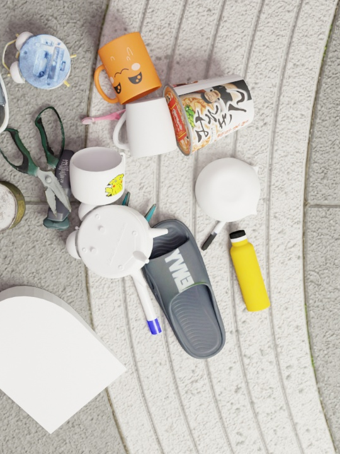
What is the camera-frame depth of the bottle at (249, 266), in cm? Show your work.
Opposite edges: (235, 230), (259, 310)
Real span across the view ≈ 14.9 cm
Span in pixels = √((259 − 235)² + (310 − 230)²) = 84 px
Focal length ≈ 580 px
Distance from the camera = focal length × real span / span in pixels = 580 × 14.9 / 84 = 102.9 cm
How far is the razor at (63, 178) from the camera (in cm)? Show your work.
Opposite edges: (71, 150), (55, 229)
Real span across the view ≈ 14.2 cm
Span in pixels = √((71 − 55)² + (229 − 150)²) = 81 px
Distance from the camera = focal length × real span / span in pixels = 580 × 14.2 / 81 = 101.7 cm
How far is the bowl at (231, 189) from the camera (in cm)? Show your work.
Opposite edges: (194, 189), (260, 189)
Real span across the view ≈ 11.5 cm
Span in pixels = 260 − 194 = 66 px
Distance from the camera = focal length × real span / span in pixels = 580 × 11.5 / 66 = 101.1 cm
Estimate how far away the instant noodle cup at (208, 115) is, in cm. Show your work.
Opposite edges: (172, 122), (253, 100)
Real span across the view ≈ 14.0 cm
Span in pixels = √((253 − 172)² + (122 − 100)²) = 84 px
Distance from the camera = focal length × real span / span in pixels = 580 × 14.0 / 84 = 96.7 cm
